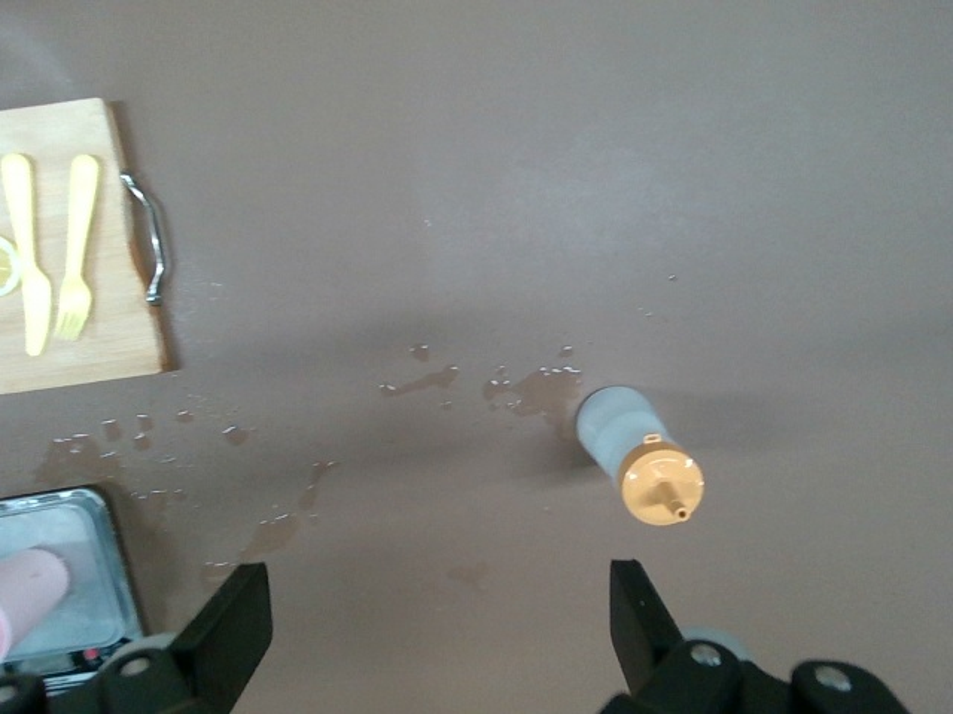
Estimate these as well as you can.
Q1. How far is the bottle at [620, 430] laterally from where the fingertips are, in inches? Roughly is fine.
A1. Right 5 in

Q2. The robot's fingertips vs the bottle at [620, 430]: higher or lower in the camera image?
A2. Lower

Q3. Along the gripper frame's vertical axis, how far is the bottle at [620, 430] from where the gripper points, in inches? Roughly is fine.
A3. Down 1 in

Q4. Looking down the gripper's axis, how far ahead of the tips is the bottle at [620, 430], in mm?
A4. Roughly 268 mm

